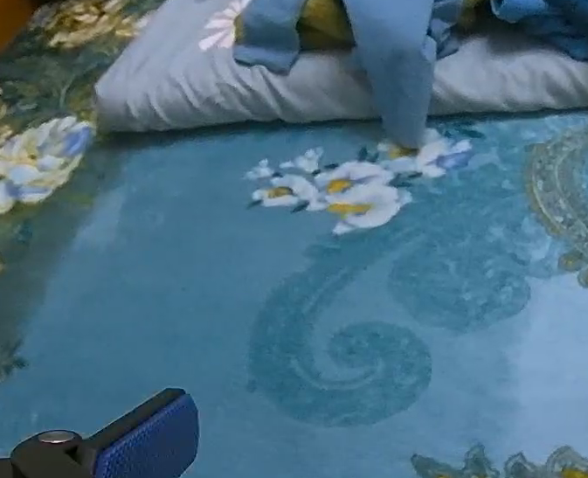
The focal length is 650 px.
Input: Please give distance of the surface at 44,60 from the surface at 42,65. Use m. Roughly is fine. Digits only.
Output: 0.01
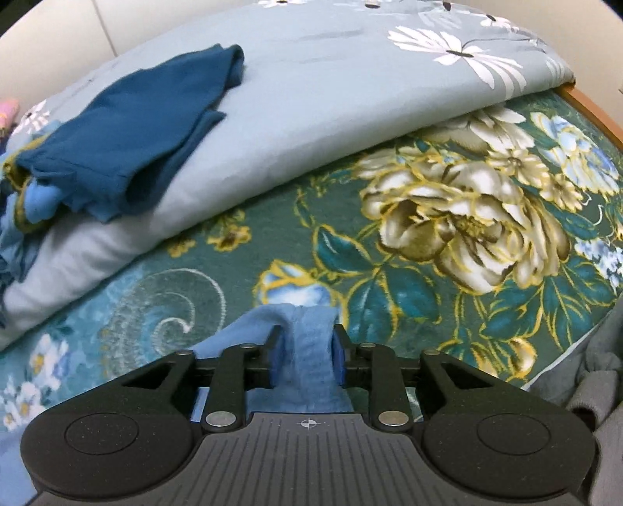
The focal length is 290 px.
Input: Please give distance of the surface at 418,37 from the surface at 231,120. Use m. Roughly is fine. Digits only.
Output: 0.38
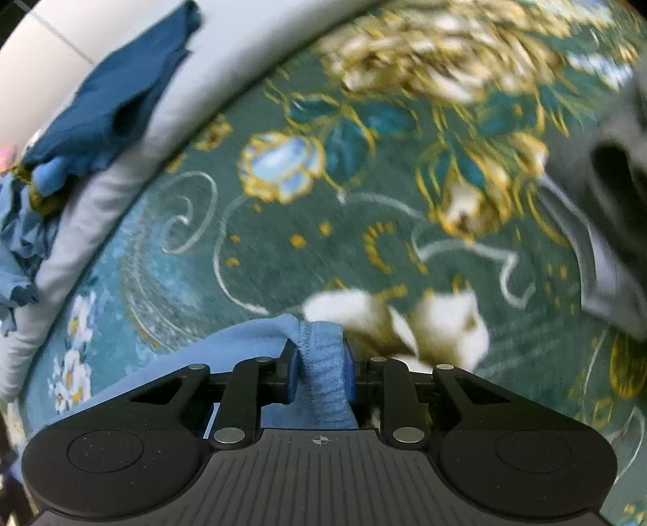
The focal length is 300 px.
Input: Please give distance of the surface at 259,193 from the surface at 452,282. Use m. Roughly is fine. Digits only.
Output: 0.16
